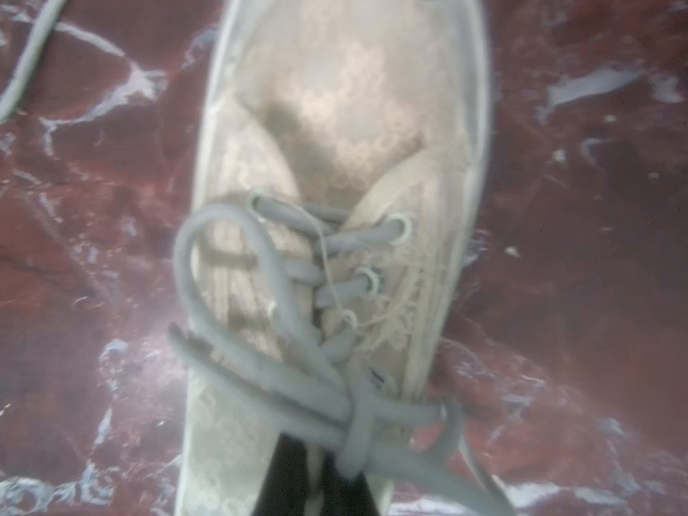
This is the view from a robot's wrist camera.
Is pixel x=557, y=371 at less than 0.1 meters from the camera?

nope

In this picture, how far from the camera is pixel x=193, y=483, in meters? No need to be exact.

0.10 meters

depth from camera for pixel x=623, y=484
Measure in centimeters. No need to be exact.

16 centimeters

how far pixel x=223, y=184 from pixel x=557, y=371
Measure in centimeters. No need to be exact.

16 centimeters

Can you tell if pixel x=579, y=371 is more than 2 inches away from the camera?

yep

